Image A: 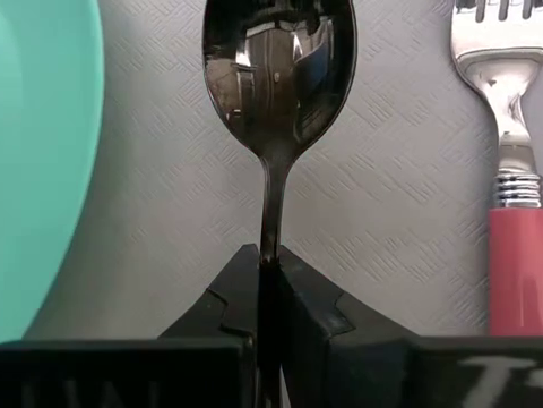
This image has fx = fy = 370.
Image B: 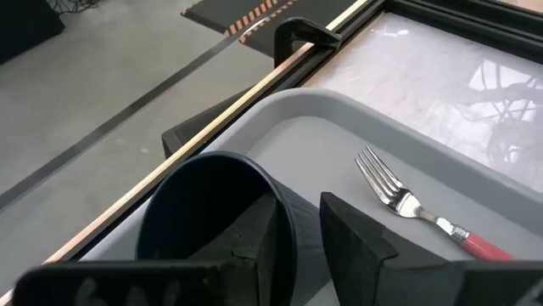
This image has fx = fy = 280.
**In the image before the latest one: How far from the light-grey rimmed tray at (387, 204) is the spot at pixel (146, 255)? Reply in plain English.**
The direct distance between the spot at pixel (146, 255) and the light-grey rimmed tray at (387, 204) works out to 0.076 m.

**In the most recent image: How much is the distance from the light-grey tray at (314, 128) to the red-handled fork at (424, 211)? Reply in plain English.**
Between the light-grey tray at (314, 128) and the red-handled fork at (424, 211), the distance is 0.122 m.

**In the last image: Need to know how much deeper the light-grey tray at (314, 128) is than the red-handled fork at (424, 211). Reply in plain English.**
Taking the red-handled fork at (424, 211) as the reference, the light-grey tray at (314, 128) is farther away by 0.056 m.

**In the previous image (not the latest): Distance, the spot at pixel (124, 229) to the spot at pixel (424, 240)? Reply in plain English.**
The spot at pixel (424, 240) lies at a distance from the spot at pixel (124, 229) of about 0.093 m.

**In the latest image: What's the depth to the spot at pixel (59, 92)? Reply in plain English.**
The z-distance from the camera to the spot at pixel (59, 92) is 1.607 m.

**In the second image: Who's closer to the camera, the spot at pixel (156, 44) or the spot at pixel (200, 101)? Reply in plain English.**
Of the spot at pixel (156, 44) and the spot at pixel (200, 101), nearest the camera position is the spot at pixel (200, 101).

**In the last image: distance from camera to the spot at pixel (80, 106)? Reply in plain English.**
Looking through the camera, the spot at pixel (80, 106) is about 1.534 m away.

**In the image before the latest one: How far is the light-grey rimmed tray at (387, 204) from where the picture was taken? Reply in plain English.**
The camera sees the light-grey rimmed tray at (387, 204) at a depth of 0.111 m.

